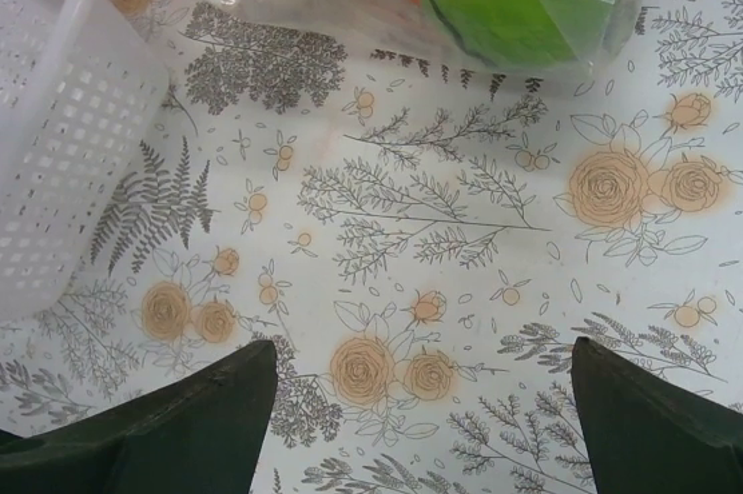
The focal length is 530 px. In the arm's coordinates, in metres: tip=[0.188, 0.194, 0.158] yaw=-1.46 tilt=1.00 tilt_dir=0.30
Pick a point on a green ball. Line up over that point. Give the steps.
Green ball: at (517, 14)
Where the gripper would land: (504, 347)
Offset right in the picture ~ 0.027 m
Offset up in the picture ~ 0.114 m
Picture right, in the arm's axes = (cos(yaw), sin(yaw)) = (cos(-1.46), sin(-1.46)) = (0.111, -0.994)
Picture up, in the arm's axes = (-sin(yaw), cos(yaw)) = (0.994, 0.111)
Move = offset right * picture right + offset up * picture up = 0.027 * (0.111, -0.994) + 0.114 * (0.994, 0.111) = (0.116, -0.014) m
Goal = tip + move = (0.188, 0.194) + (0.116, -0.014) = (0.304, 0.180) m
Distance to move = sqrt(0.116**2 + (-0.014)**2) = 0.117 m
Already lined up (within 0.02 m)? 0.117 >= 0.02, so no
